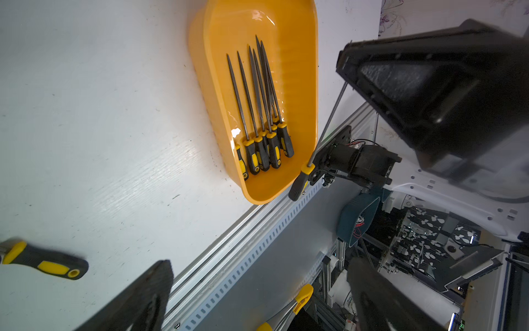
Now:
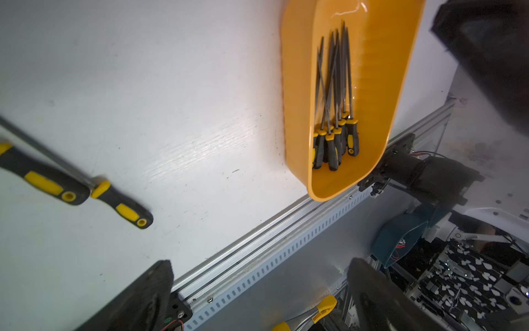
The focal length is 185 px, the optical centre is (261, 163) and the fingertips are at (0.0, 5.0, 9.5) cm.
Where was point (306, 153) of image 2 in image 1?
[235, 165]
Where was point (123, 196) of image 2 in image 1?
[46, 252]
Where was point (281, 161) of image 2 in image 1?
[224, 177]
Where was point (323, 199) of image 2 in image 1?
[264, 201]
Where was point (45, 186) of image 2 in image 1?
out of view
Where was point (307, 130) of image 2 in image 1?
[230, 146]
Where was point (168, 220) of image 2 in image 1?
[108, 262]
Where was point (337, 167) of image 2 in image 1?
[276, 169]
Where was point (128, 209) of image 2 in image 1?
[54, 264]
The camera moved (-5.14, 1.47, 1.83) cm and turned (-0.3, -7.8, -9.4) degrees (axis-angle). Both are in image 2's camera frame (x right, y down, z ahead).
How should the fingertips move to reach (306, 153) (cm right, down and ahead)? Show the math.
In image 1: (235, 165)
Lens distortion: small
Corrected for the turn = (235, 165) rotated by (0.3, 7.8, 9.4) degrees = (260, 162)
Parallax in x = 260 - 306 = -46 px
Pixels from centre = 260 - 261 = -1 px
Depth = (focal length * move right - pixels from centre * move ahead) / parallax = (185 * (-5.14) - (-1) * 1.83) / (-46) = (-950.9 - (-1.83)) / (-46) = -949.07 / (-46) = 20.6 cm
Right of the camera = (x - centre x) * depth / focal length = (306 - 261) * 20.6 / 185 = 5.0 cm
Down from the camera = (y - centre y) * depth / focal length = (153 - 163) * 20.6 / 185 = -1.1 cm
From the fingertips = (right, down, depth) - fingertips = (5.0, -1.1, 20.6) - (0.0, 5.0, 9.5) = (5.0, -6.1, 11.1) cm
Between the fingers? no
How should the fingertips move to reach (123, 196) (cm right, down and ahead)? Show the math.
In image 1: (46, 252)
Lens distortion: small
Corrected for the turn = (46, 252) rotated by (0.3, 7.8, 9.4) degrees = (88, 210)
Parallax in x = 88 - 123 = -35 px
Pixels from centre = 88 - 261 = -173 px
Depth = (focal length * move right - pixels from centre * move ahead) / parallax = (185 * (-5.14) - (-173) * 1.83) / (-35) = (-950.9 - (-316.59)) / (-35) = -634.31 / (-35) = 18.1 cm
Right of the camera = (x - centre x) * depth / focal length = (123 - 261) * 18.1 / 185 = -13.5 cm
Down from the camera = (y - centre y) * depth / focal length = (196 - 163) * 18.1 / 185 = 3.2 cm
From the fingertips = (right, down, depth) - fingertips = (-13.5, 3.2, 18.1) - (0.0, 5.0, 9.5) = (-13.5, -1.8, 8.6) cm
Between the fingers? no
